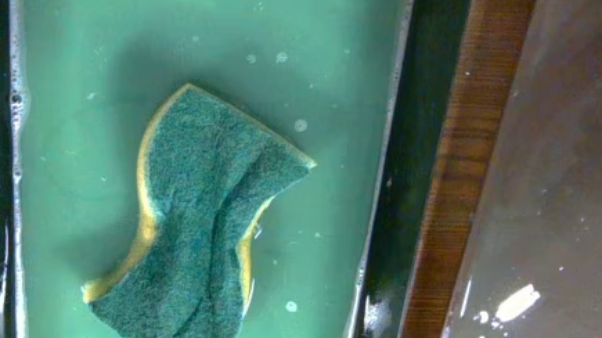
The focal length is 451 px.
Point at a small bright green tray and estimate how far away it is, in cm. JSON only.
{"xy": [58, 51], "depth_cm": 19.8}
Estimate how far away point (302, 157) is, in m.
0.204
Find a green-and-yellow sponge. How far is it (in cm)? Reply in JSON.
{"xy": [197, 232], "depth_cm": 20.3}
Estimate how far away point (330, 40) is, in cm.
20.5
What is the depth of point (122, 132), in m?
0.209
